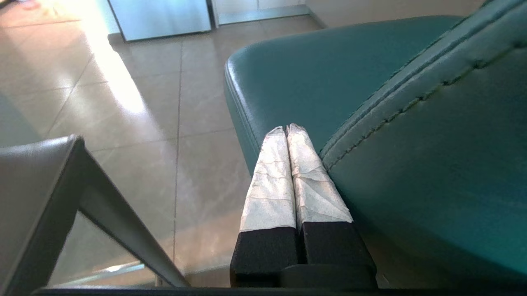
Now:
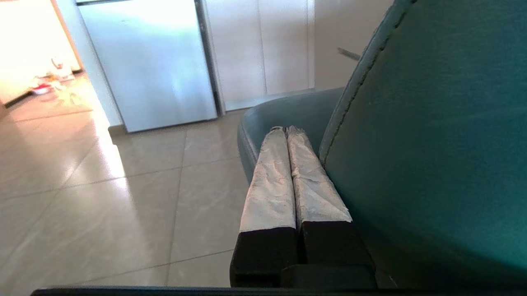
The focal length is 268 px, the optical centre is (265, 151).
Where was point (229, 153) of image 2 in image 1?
[223, 61]
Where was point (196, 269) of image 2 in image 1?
[198, 143]
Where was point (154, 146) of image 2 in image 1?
[153, 54]
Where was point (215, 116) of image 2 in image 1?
[209, 28]
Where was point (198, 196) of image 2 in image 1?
[196, 94]
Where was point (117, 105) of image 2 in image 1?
[114, 12]
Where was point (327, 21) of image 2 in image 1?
out of view
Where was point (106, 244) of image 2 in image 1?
[124, 127]
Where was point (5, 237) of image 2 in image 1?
[39, 121]
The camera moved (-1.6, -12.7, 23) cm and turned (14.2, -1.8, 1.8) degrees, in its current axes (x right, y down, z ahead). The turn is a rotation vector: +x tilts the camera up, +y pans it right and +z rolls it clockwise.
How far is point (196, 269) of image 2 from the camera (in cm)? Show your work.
Match in image 1: (198, 143)
Lens distortion: small
Corrected for the turn = (198, 143) rotated by (-14.2, 1.8, -1.8) degrees = (206, 212)
Disparity in y = 212 - 269 = -57 px
Pixels from centre = 212 - 151 = 61 px
Depth = (focal length * move down - pixels from centre * move ahead) / disparity = (268 * (-12.7) - 61 * 23) / (-57) = (-3403.6 - 1403) / (-57) = -4806.6 / (-57) = 84.3 cm
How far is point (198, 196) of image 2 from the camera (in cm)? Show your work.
Match in image 1: (196, 94)
Lens distortion: small
Corrected for the turn = (196, 94) rotated by (-14.2, 1.8, -1.8) degrees = (206, 163)
Disparity in y = 163 - 196 = -33 px
Pixels from centre = 163 - 151 = 12 px
Depth = (focal length * move down - pixels from centre * move ahead) / disparity = (268 * (-12.7) - 12 * 23) / (-33) = (-3403.6 - 276) / (-33) = -3679.6 / (-33) = 111.5 cm
